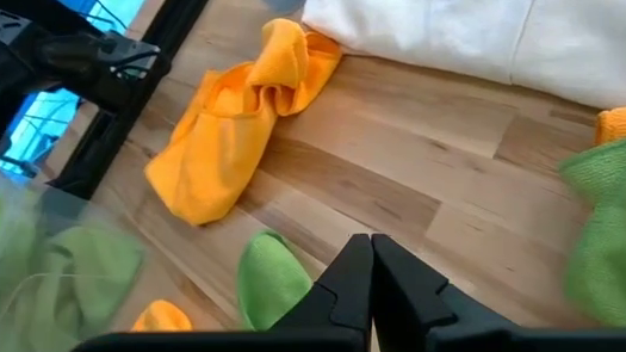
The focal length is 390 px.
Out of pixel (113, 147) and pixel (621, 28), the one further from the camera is pixel (113, 147).
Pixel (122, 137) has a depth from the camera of fifty-seven centimetres.
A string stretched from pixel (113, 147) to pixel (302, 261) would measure thirty-seven centimetres.
